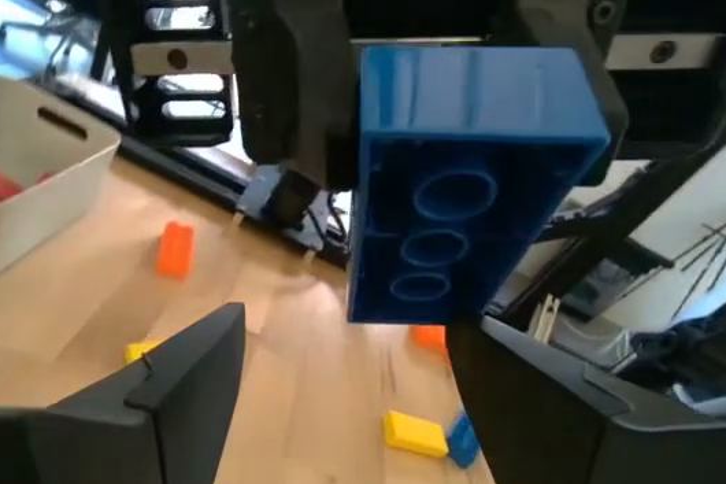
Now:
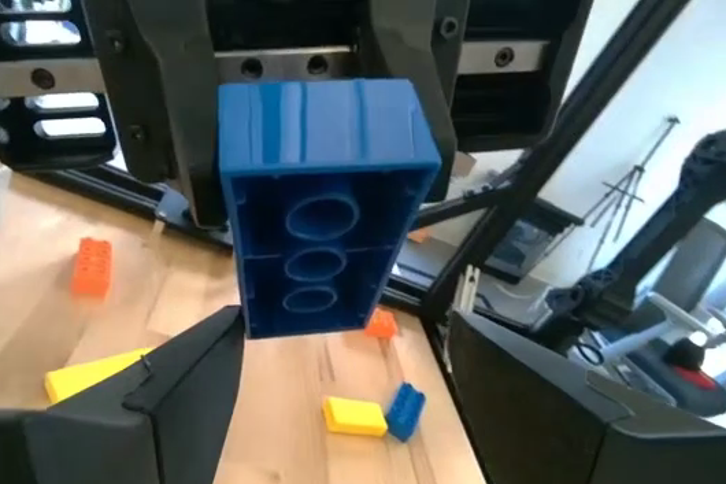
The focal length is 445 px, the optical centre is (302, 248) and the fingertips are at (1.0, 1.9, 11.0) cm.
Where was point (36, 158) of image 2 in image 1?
[160, 135]
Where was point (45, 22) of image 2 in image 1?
[183, 8]
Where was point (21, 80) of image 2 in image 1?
[159, 59]
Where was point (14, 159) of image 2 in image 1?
[142, 134]
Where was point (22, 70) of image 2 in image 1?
[161, 51]
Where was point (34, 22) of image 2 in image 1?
[173, 8]
